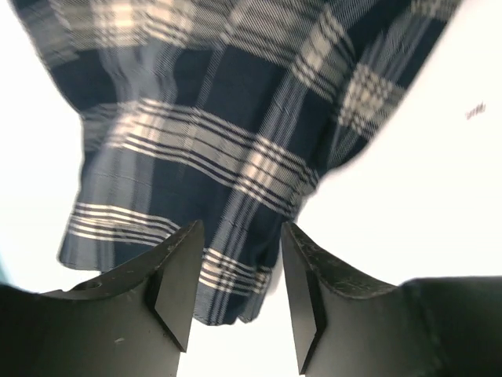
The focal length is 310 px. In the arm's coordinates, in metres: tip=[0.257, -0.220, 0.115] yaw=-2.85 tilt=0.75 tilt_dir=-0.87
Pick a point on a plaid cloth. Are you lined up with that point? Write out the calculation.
Plaid cloth: pixel (246, 140)
Spot straight below the gripper: (282, 193)
Error right in the picture ≈ -0.023 m
Error up in the picture ≈ 0.037 m
Picture right, in the arm's axes = (cos(yaw), sin(yaw)) = (cos(-2.85), sin(-2.85)) = (-0.958, -0.287)
Picture up, in the arm's axes = (-sin(yaw), cos(yaw)) = (0.287, -0.958)
Move = error right · picture right + error up · picture up = -0.023 · (-0.958, -0.287) + 0.037 · (0.287, -0.958) = (0.033, -0.029) m
Goal = tip + move = (0.257, -0.220) + (0.033, -0.029) = (0.290, -0.249) m
Distance to move = √(0.033² + (-0.029)²) = 0.044 m
Lined up (within 0.02 m)? 0.044 ≥ 0.02, so no
